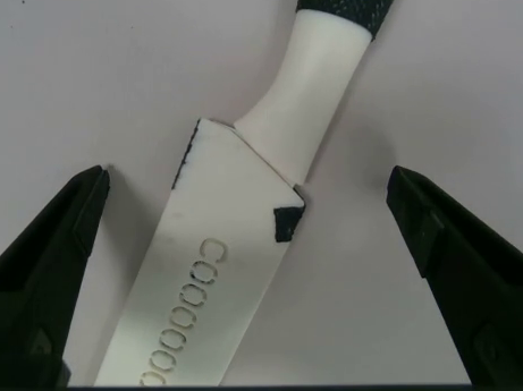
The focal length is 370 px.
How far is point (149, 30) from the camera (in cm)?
10.6
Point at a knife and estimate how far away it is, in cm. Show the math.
Location: (234, 207)
Edge pixels: (183, 157), (303, 208)
Apparent size = √((303 - 183)² + (208 - 157)²) = 130 px
True size ≈ 4.0 cm
Distance = focal length · true size / apparent size = 370 · 4.0 / 130 = 11.4 cm
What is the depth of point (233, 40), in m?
0.106
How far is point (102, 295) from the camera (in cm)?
13.3
